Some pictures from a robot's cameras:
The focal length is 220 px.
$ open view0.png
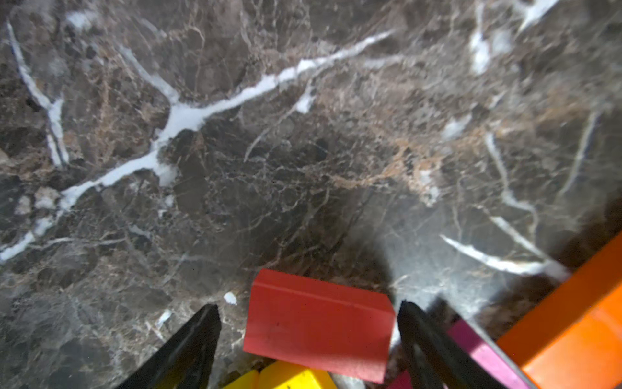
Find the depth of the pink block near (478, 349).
Its depth is about 0.085 metres.
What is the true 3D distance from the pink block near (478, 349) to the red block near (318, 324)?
The distance is about 0.063 metres.
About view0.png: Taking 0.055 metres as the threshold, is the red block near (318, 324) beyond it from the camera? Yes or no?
yes
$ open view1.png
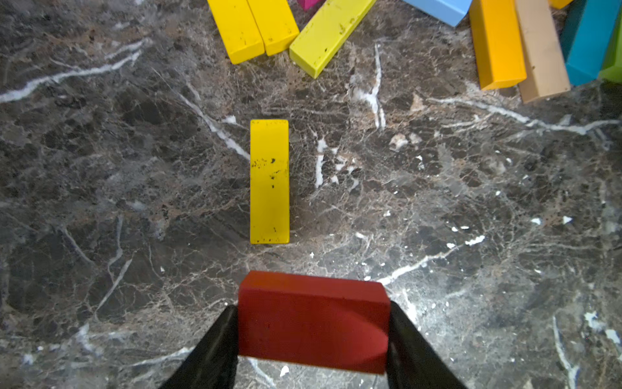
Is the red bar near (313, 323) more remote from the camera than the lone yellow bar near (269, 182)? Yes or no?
no
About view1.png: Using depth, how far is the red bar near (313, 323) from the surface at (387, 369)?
My estimate is 0.032 metres.
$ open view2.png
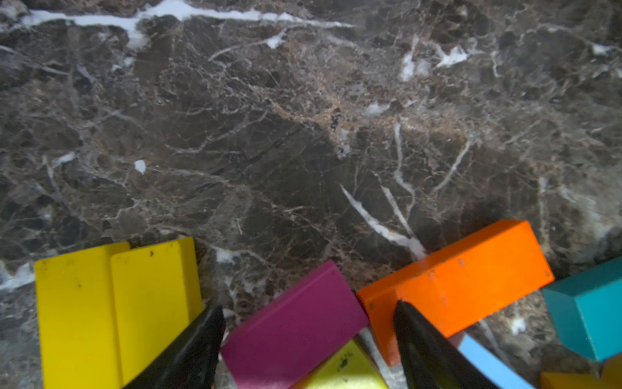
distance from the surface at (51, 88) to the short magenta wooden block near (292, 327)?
It comes to 0.166 metres.
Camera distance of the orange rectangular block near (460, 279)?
About 0.100 metres.
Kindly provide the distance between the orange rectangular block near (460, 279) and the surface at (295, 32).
It comes to 0.146 metres.
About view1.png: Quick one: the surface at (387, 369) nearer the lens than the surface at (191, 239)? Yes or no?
yes
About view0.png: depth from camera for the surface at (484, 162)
The depth is 0.095 metres.
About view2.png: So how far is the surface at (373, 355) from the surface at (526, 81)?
Approximately 0.170 metres.
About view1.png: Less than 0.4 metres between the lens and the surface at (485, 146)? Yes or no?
yes
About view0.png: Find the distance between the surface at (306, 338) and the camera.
The camera is 0.092 metres from the surface at (306, 338).
